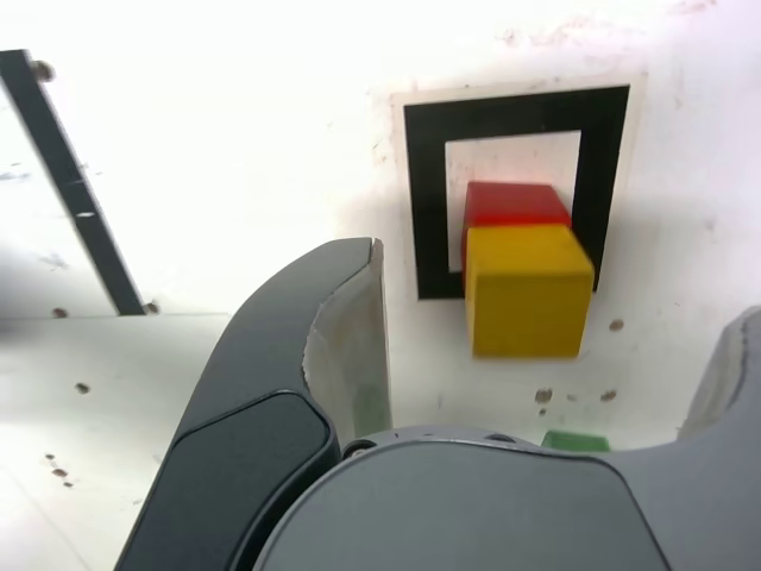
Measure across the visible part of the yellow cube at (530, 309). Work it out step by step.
True size ≈ 5.2 cm
Edges: (530, 226), (530, 357)
Apparent size = 357 − 226 = 131 px
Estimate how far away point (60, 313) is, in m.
0.295
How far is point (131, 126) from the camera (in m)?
0.226
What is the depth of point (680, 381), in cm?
27.9
